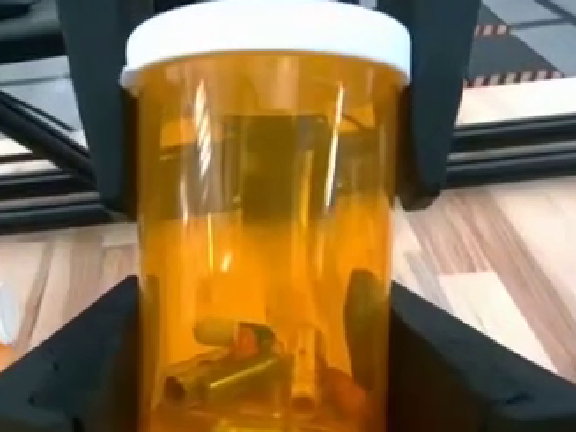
Prompt: Of the two, the point at (413, 395) and the point at (559, 60), which one is farther back?
Response: point at (559, 60)

Prompt: What's the z-distance of the point at (569, 36) from the camera (cm)? Round it. Number only.
Response: 275

Prompt: Has the point at (57, 244) got more than 30 cm of space between it and the camera? Yes or no?
Response: Yes.

Prompt: What is the distance between the point at (73, 409) and the point at (416, 113), measured point to point (cm)? Round it. Number only.
Response: 7

Prompt: What is the depth value of the point at (73, 409) (cm)? Round it. Number only.
Response: 6

